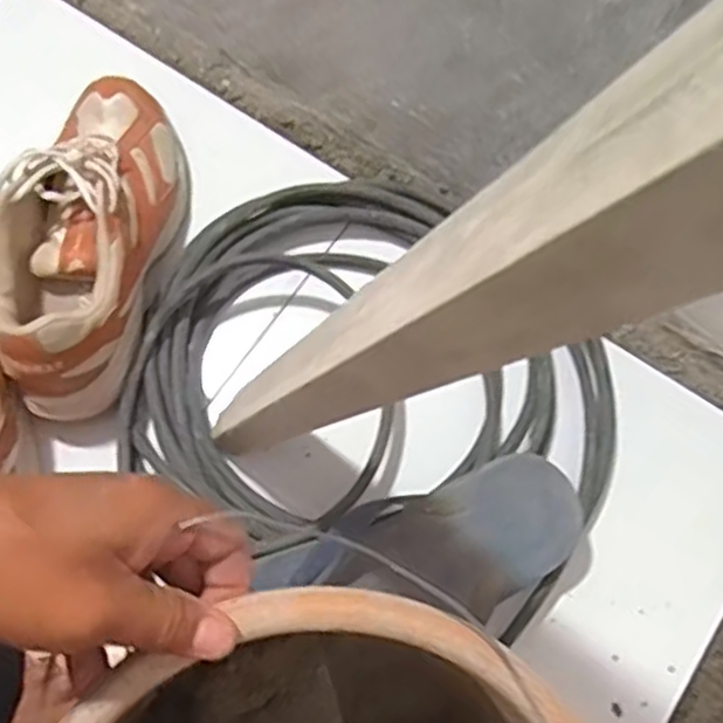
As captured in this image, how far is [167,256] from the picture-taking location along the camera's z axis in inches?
25.57

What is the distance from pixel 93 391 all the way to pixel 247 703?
26.6 cm

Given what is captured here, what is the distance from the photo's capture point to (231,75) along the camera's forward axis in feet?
2.385

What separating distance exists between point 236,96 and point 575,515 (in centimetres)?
47.3

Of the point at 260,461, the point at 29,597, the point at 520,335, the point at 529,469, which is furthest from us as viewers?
the point at 260,461

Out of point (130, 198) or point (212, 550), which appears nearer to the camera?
point (212, 550)

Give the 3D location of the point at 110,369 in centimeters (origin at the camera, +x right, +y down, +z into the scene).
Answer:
(-18.8, 0.6, 59.3)

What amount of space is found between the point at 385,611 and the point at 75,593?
0.436 ft

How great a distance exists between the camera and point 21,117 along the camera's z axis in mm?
793

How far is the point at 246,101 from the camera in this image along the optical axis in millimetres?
730

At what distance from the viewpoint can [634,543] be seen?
0.595 meters

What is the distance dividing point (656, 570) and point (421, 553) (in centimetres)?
18.3

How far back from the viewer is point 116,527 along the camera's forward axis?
30.2cm

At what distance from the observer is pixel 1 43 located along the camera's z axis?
755 millimetres

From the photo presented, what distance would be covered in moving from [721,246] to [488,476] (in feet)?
1.435

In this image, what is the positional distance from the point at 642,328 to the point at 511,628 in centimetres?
26.6

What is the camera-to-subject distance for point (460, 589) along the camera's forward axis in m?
0.547

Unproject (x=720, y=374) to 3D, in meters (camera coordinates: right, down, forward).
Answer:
(0.290, 0.011, 0.650)

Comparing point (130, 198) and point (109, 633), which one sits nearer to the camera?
point (109, 633)

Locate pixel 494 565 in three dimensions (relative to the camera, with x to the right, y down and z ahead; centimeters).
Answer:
(9.1, 13.9, 54.8)

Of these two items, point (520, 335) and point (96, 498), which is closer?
point (520, 335)

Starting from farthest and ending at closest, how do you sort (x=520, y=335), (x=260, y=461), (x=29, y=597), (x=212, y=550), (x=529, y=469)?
1. (x=260, y=461)
2. (x=529, y=469)
3. (x=212, y=550)
4. (x=29, y=597)
5. (x=520, y=335)

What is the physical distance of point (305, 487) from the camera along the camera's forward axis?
0.605 metres
